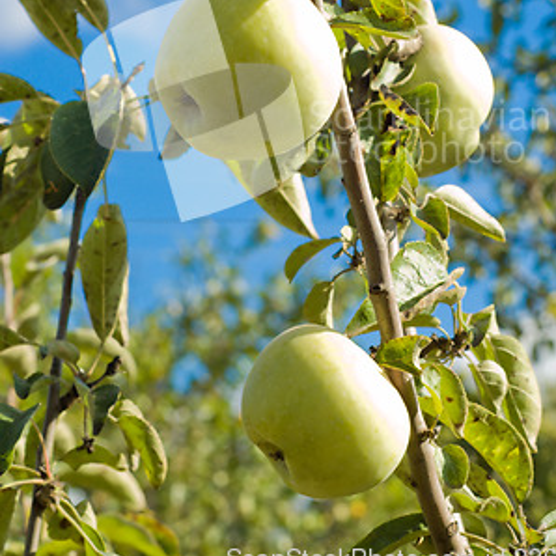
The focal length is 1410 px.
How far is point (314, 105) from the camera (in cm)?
50.9
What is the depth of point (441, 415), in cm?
57.1
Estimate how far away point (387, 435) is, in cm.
51.8
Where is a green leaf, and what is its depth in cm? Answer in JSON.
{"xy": [105, 267], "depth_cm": 66.0}
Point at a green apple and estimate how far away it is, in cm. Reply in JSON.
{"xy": [249, 68], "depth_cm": 50.4}
